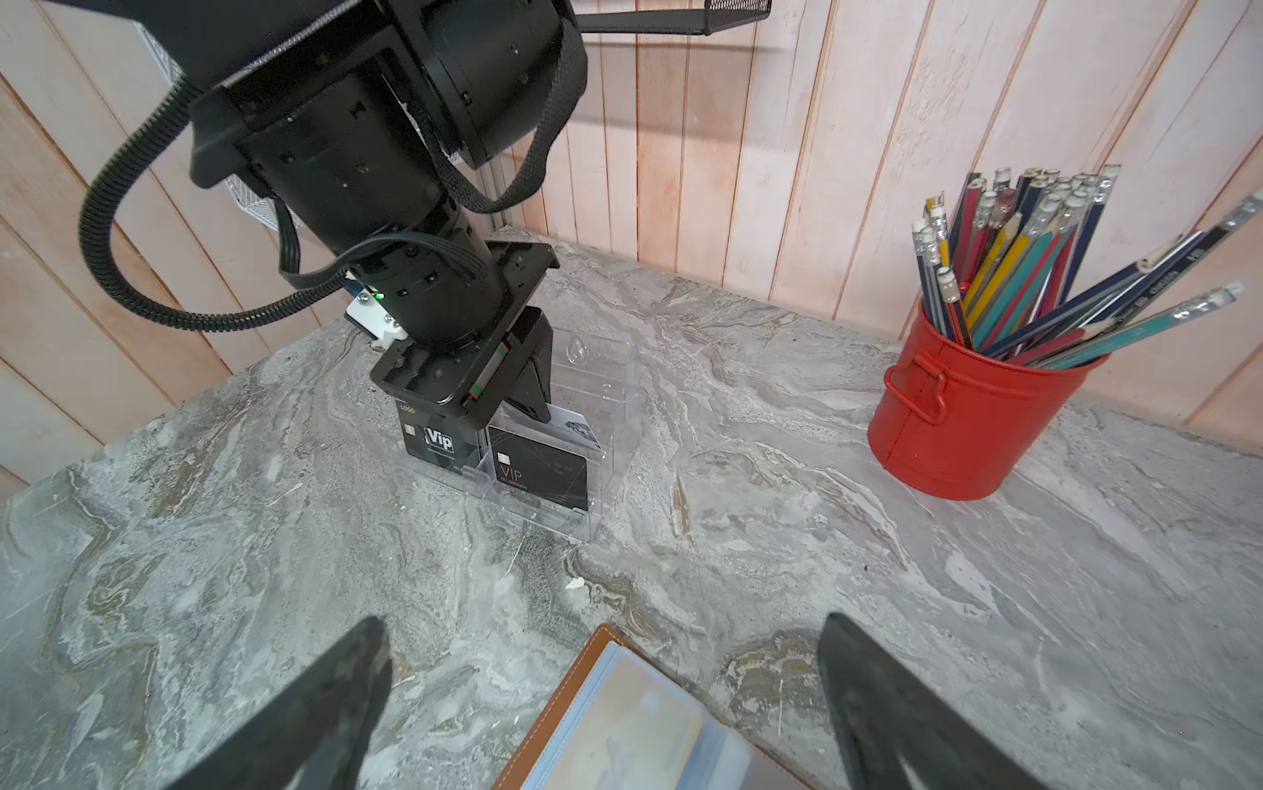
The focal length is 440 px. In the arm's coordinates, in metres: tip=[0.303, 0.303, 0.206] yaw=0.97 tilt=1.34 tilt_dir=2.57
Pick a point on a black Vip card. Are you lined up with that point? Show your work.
Black Vip card: at (540, 471)
Spot straight below the gripper: below the image
Gap right in the image ≈ -0.061 m
Gap up in the image ≈ 0.184 m
Image right, in the arm's axes = (cos(yaw), sin(yaw)) = (cos(0.97), sin(0.97)) = (0.565, 0.825)
Image up, in the arm's axes = (-sin(yaw), cos(yaw)) = (-0.825, 0.565)
Move = gap right × image right + gap up × image up = -0.061 × (0.565, 0.825) + 0.184 × (-0.825, 0.565) = (-0.186, 0.054) m
New position = tip + move = (0.303, 0.303) + (-0.186, 0.054) = (0.117, 0.357) m
Length of the move = √((-0.186)² + 0.054²) = 0.194 m
Lined up (within 0.02 m)? 0.194 ≥ 0.02, so no
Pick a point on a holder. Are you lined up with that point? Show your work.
Holder: at (568, 698)
Spot straight below the gripper: below the image
Gap right in the image ≈ -0.036 m
Gap up in the image ≈ 0.047 m
Image right, in the arm's axes = (cos(yaw), sin(yaw)) = (cos(0.97), sin(0.97)) = (0.565, 0.825)
Image up, in the arm's axes = (-sin(yaw), cos(yaw)) = (-0.825, 0.565)
Move = gap right × image right + gap up × image up = -0.036 × (0.565, 0.825) + 0.047 × (-0.825, 0.565) = (-0.059, -0.003) m
New position = tip + move = (0.303, 0.303) + (-0.059, -0.003) = (0.244, 0.300) m
Length of the move = √((-0.059)² + (-0.003)²) = 0.059 m
Lined up (within 0.02 m)? 0.059 ≥ 0.02, so no
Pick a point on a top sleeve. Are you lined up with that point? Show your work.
Top sleeve: at (642, 725)
Spot straight below the gripper: below the image
Gap right in the image ≈ 0.005 m
Gap up in the image ≈ 0.033 m
Image right, in the arm's axes = (cos(yaw), sin(yaw)) = (cos(0.97), sin(0.97)) = (0.565, 0.825)
Image up, in the arm's axes = (-sin(yaw), cos(yaw)) = (-0.825, 0.565)
Move = gap right × image right + gap up × image up = 0.005 × (0.565, 0.825) + 0.033 × (-0.825, 0.565) = (-0.024, 0.023) m
New position = tip + move = (0.303, 0.303) + (-0.024, 0.023) = (0.279, 0.326) m
Length of the move = √((-0.024)² + 0.023²) = 0.033 m
Lined up (within 0.02 m)? 0.033 ≥ 0.02, so no
